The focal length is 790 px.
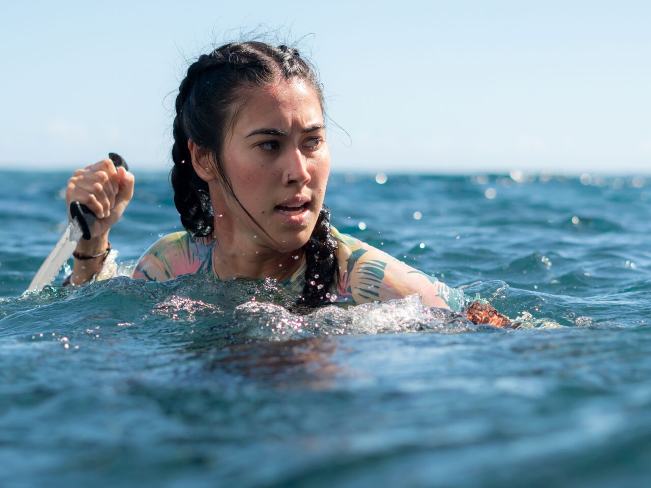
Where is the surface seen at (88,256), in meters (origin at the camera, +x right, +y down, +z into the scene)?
(-1.37, 0.07, 4.55)

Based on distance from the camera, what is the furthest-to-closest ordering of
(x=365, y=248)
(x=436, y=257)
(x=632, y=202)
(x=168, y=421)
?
1. (x=632, y=202)
2. (x=436, y=257)
3. (x=365, y=248)
4. (x=168, y=421)

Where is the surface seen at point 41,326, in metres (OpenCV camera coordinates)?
(-1.32, 0.39, 3.65)

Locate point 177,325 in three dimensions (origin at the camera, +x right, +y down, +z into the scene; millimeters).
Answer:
(-666, 368, 3534)

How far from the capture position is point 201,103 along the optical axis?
3.88 metres

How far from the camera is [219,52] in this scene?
3.91 m

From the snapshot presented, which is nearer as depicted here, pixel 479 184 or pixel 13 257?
pixel 13 257

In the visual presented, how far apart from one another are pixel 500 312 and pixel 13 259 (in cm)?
463

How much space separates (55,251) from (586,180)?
28.9 meters

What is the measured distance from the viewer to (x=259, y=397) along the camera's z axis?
2.37 meters

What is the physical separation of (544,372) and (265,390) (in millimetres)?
886

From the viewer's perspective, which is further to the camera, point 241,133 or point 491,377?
point 241,133

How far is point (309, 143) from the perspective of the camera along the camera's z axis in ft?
12.1

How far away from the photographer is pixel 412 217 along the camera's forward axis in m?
11.2

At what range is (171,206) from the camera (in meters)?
13.3

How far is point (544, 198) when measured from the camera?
15.4m

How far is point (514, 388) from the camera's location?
235 cm

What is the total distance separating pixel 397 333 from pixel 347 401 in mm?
1093

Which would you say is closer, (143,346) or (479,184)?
(143,346)

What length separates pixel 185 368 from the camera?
2767mm

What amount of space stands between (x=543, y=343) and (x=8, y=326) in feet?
8.03

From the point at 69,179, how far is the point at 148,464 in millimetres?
2761

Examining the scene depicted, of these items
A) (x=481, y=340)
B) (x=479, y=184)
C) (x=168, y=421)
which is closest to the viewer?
(x=168, y=421)
